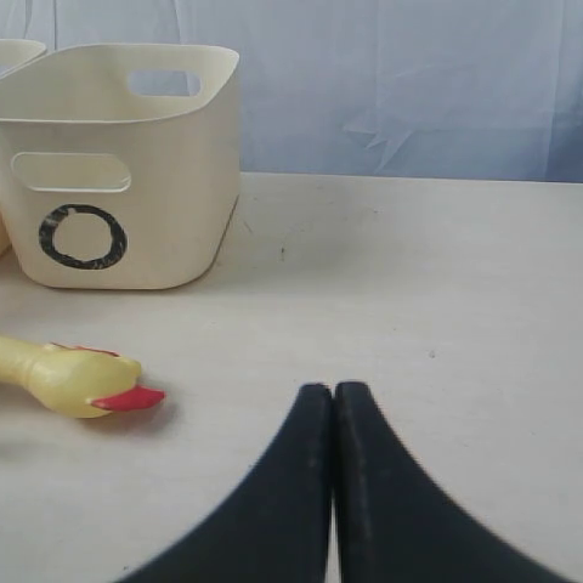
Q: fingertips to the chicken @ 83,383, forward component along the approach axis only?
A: about 20.3 centimeters
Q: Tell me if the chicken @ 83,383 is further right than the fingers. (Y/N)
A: N
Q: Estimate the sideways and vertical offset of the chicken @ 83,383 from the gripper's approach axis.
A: 14.1 centimeters to the left, then 11.3 centimeters down
